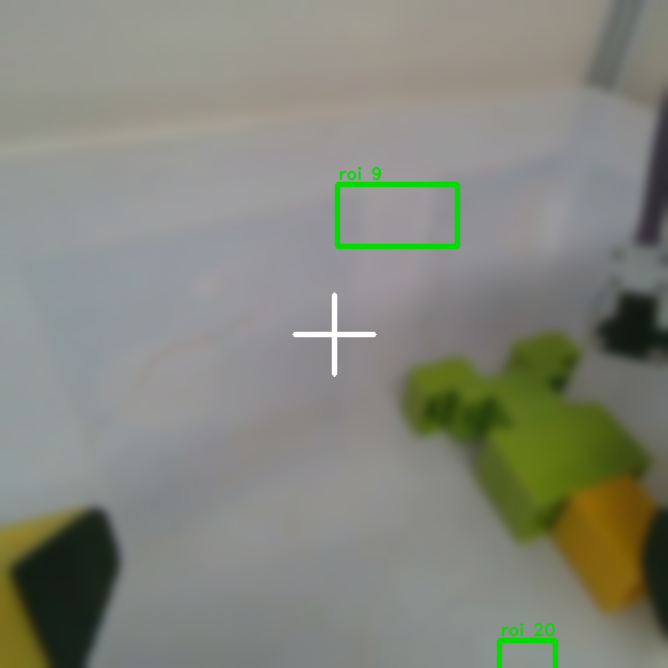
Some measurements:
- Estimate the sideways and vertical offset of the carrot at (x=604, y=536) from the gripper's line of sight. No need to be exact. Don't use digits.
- right: nine centimetres; down: nine centimetres
